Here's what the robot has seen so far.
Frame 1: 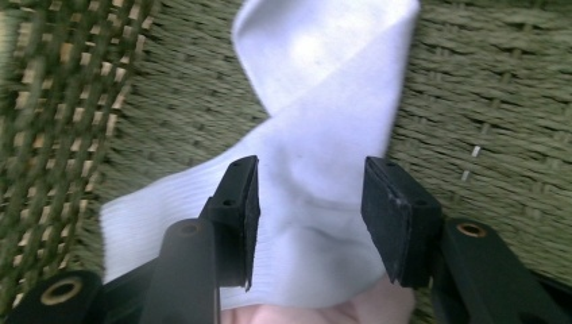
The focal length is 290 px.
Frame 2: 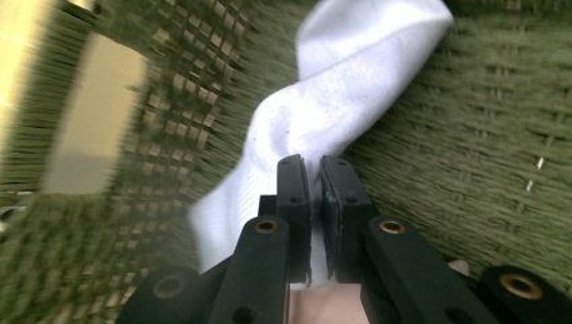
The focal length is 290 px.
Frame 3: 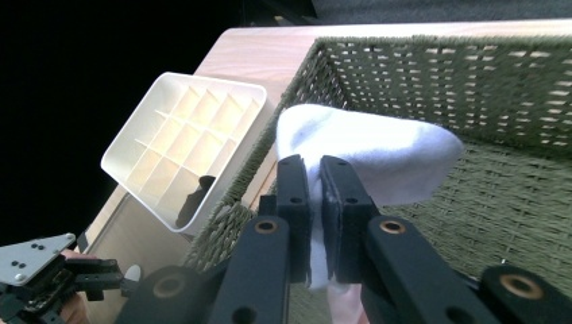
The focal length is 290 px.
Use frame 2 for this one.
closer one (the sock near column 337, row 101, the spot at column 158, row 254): sock near column 337, row 101
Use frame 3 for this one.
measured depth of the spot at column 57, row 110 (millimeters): 1098
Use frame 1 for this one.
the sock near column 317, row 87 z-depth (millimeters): 134
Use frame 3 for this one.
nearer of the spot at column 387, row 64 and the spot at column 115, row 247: spot at column 387, row 64
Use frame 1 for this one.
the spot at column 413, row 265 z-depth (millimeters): 73
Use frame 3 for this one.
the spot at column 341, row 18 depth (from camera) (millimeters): 1489
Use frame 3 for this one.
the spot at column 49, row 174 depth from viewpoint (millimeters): 1129
